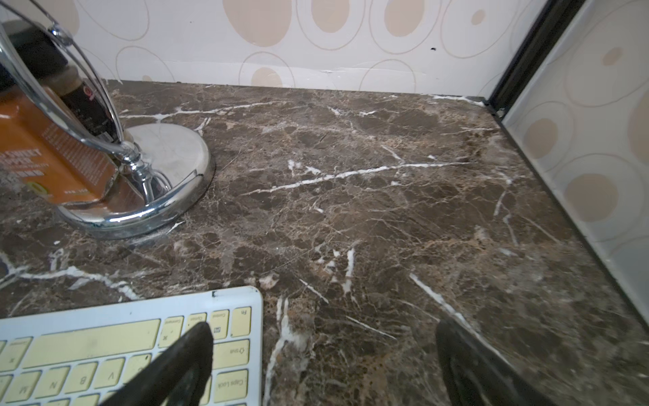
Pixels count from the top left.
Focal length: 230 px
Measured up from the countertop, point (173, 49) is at 1.2 in.
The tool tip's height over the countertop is 3.3 in.
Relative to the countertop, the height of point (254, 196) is 0.0 in.
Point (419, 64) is 1.1 in above the countertop.
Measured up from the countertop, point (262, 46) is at 1.6 in.
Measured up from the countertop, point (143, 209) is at 0.8 in.
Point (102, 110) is 2.7 in above the countertop.
